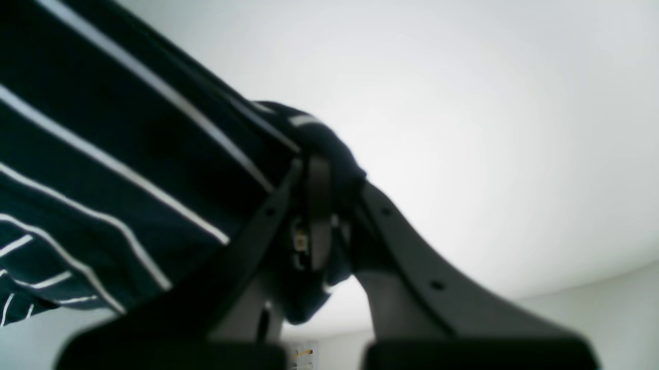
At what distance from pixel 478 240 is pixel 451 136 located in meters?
0.39

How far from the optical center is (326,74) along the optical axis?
50.3cm

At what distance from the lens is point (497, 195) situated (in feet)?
2.30

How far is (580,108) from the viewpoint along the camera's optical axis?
1.797ft

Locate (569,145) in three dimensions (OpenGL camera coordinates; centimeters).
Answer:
(51.8, 8.6, -60.5)

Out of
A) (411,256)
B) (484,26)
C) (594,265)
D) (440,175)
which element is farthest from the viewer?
(594,265)

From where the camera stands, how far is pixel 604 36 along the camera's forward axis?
0.46 metres

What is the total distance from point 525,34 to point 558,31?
2.13 inches

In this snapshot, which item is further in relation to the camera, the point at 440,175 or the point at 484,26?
the point at 440,175

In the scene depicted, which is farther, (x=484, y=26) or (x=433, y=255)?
(x=484, y=26)

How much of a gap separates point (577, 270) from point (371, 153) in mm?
861

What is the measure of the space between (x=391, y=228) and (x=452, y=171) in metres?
0.63

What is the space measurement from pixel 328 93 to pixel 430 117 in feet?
0.69

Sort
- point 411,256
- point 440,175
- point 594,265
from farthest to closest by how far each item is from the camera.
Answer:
1. point 594,265
2. point 440,175
3. point 411,256

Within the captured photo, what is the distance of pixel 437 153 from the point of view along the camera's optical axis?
2.026 feet

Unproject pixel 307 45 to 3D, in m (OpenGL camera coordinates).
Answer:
(-0.039, 0.234, -0.472)

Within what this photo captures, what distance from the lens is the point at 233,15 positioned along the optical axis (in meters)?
0.44

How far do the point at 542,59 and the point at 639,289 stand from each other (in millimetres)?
892

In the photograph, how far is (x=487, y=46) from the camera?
476 millimetres

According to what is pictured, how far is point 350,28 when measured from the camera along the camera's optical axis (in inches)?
17.97

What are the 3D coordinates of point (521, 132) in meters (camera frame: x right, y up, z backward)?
(0.397, 0.111, -0.585)

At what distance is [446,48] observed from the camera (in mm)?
478

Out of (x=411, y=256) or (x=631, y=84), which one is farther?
(x=631, y=84)
